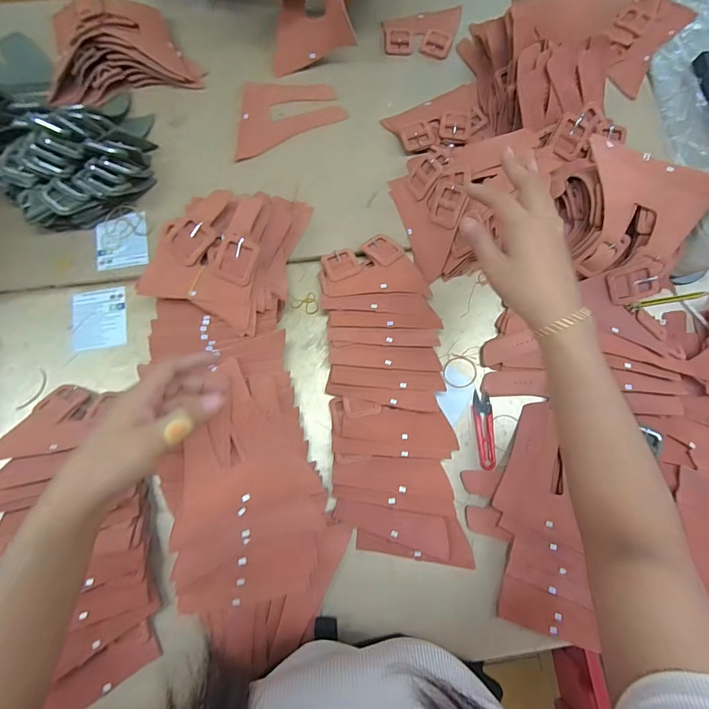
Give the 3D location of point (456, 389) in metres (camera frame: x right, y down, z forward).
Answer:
(0.138, 0.048, 0.505)

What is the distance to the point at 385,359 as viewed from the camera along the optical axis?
484mm

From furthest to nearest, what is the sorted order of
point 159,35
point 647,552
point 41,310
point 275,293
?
1. point 159,35
2. point 41,310
3. point 275,293
4. point 647,552

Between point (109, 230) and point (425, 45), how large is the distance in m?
0.581

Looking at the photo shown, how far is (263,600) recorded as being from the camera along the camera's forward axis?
41.3 centimetres

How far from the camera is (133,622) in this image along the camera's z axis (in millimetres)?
422

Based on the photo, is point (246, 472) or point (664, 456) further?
point (664, 456)

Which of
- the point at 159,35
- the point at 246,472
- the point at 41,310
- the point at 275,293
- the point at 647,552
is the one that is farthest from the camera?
the point at 159,35

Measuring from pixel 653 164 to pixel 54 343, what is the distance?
80.6 centimetres

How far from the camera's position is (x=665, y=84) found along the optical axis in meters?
0.610

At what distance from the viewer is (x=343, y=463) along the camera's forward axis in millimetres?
461

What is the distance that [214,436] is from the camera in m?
0.421

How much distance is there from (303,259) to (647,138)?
0.581m

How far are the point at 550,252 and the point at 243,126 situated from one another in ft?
1.673

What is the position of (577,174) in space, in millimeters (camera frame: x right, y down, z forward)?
(285, -231, 477)

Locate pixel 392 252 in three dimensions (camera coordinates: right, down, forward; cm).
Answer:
(5.4, -14.3, 52.4)

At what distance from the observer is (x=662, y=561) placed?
0.276m

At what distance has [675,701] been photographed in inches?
7.75

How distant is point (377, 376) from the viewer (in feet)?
1.582

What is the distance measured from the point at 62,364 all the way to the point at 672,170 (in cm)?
81.2

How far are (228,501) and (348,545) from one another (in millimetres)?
157

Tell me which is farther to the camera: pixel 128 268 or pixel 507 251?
pixel 128 268
